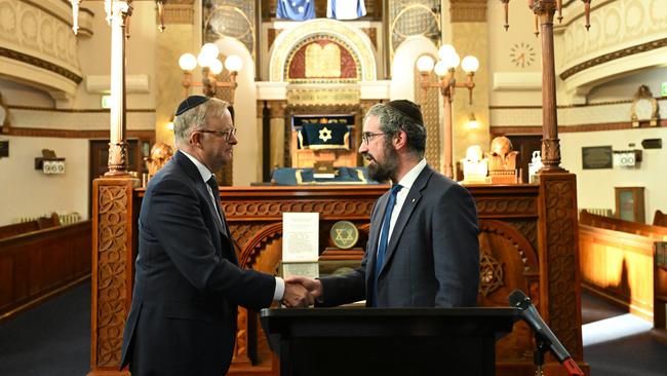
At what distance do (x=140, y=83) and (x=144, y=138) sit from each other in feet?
4.10

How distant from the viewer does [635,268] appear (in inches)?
266

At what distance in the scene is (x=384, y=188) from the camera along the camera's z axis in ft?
13.5

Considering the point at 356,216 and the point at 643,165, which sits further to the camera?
the point at 643,165

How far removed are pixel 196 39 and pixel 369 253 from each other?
11669 mm

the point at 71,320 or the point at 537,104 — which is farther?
the point at 537,104

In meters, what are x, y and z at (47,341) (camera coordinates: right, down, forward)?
(-2.96, 1.59, 5.61)

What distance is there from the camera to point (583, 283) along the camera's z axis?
835 cm

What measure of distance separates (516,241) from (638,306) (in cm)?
350

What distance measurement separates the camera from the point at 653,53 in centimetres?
983

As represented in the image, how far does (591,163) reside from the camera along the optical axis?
494 inches

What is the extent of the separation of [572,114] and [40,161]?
12.2 m

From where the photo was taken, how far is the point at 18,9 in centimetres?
980

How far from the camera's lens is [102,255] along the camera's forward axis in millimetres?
4016

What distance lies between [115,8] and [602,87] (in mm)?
11549

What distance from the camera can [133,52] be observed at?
12.6 meters

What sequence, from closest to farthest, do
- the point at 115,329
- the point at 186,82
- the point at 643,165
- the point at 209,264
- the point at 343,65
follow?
the point at 209,264 → the point at 115,329 → the point at 186,82 → the point at 643,165 → the point at 343,65

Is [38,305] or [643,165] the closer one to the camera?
[38,305]

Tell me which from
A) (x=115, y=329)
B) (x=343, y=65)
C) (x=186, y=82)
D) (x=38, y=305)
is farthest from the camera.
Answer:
(x=343, y=65)

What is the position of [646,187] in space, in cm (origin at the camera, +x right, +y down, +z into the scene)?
(677, -1, 1173)

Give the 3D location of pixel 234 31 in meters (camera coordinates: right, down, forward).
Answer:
(-2.42, -3.83, 13.28)

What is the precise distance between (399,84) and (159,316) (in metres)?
11.7

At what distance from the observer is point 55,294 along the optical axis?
26.1 feet
